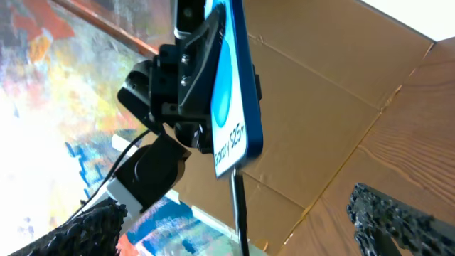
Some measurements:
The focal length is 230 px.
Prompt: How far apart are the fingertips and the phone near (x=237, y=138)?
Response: 3.2 cm

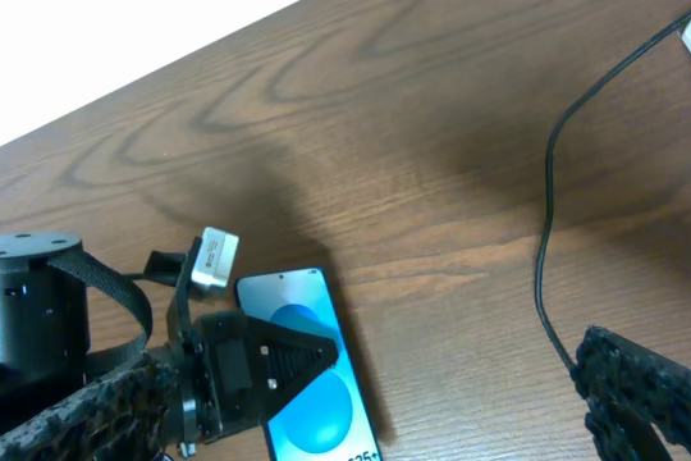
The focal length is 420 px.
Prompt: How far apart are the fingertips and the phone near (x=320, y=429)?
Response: 22.3 cm

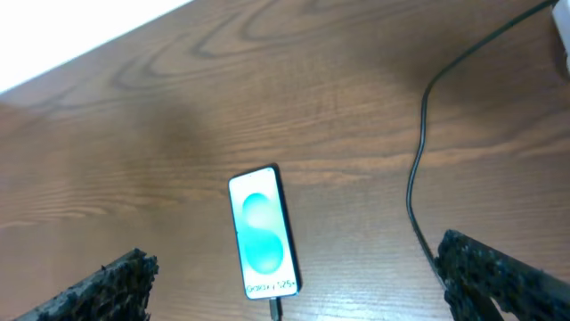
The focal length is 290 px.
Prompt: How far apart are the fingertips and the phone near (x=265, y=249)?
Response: 28.0 cm

